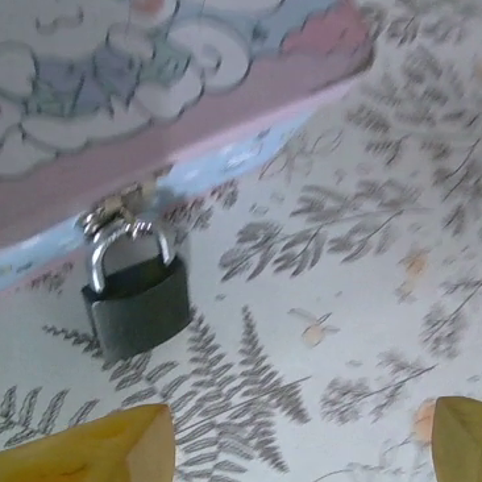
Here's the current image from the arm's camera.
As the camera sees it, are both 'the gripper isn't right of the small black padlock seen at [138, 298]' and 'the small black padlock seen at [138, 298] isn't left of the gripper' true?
No.
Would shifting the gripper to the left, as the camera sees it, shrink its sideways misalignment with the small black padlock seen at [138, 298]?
Yes.
